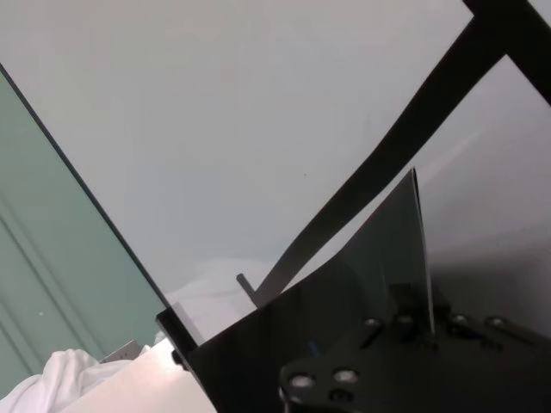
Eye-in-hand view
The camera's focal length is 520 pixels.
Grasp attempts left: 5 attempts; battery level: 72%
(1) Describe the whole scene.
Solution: A large, pale, glossy panel fills most of the tilted view, with a broad black strip running diagonally across it. Black gripper parts with bolts take up the bottom right. A pale green surface is on the left, with some crumpled white fabric below it.
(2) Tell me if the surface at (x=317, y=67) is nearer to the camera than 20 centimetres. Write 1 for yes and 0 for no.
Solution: 0
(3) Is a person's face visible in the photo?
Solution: No, there isn't one.
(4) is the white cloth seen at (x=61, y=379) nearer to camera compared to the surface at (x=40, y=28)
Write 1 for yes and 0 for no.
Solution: 0
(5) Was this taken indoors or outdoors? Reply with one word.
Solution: Indoors
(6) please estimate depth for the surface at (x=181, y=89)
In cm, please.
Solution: 37.2 centimetres
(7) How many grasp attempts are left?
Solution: There are 5 grasp attempts left.
